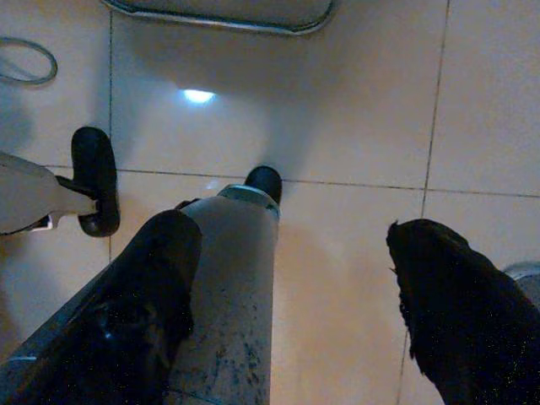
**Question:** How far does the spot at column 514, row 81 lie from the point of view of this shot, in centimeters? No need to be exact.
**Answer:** 54 centimeters

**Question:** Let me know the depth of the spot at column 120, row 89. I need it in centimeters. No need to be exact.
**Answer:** 54 centimeters

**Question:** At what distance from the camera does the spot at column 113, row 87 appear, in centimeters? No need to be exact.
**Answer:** 54 centimeters

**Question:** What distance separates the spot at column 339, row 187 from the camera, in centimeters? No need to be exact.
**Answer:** 58 centimeters

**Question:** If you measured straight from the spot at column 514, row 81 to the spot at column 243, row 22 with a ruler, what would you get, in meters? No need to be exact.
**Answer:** 0.43 meters

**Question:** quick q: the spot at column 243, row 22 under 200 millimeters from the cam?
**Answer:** No

